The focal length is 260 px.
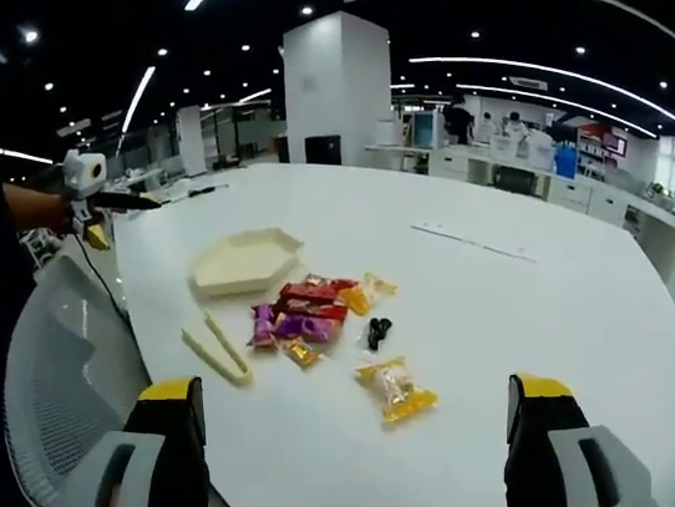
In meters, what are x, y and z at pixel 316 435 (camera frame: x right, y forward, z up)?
(-0.021, 0.191, -0.159)

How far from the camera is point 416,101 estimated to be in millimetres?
5636

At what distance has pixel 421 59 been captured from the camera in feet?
13.145

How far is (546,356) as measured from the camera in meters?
0.223

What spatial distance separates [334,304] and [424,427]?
0.197m

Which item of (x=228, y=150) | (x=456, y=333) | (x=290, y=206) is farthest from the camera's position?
(x=228, y=150)

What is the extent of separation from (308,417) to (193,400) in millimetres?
162

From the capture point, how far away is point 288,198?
883mm

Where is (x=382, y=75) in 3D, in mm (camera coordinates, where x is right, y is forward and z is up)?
(570, 2962, 2445)

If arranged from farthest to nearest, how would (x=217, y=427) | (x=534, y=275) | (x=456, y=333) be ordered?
1. (x=534, y=275)
2. (x=456, y=333)
3. (x=217, y=427)

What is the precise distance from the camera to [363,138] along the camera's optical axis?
3.019 m

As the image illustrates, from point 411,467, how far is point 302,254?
40.5 centimetres

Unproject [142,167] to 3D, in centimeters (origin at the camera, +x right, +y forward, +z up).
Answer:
(-451.1, 460.1, 200.8)

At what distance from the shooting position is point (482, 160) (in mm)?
2019

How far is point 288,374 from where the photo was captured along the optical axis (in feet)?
0.842

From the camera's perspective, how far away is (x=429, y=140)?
230.6 centimetres

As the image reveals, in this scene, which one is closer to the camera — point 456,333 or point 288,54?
point 456,333

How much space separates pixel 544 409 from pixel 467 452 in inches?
6.00

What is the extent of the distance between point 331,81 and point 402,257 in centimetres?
297.8

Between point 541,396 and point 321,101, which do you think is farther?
point 321,101

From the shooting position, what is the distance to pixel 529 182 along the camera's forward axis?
2.582 meters

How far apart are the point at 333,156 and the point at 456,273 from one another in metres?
2.757

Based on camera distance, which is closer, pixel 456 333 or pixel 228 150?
pixel 456 333
